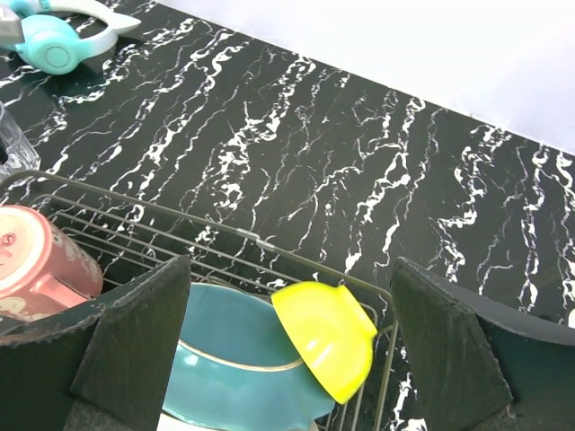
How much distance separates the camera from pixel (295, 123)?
~56.6 cm

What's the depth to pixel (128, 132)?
~53.0 cm

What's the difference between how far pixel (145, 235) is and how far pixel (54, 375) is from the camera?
~38.7 cm

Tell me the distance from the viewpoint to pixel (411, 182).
~52.8 cm

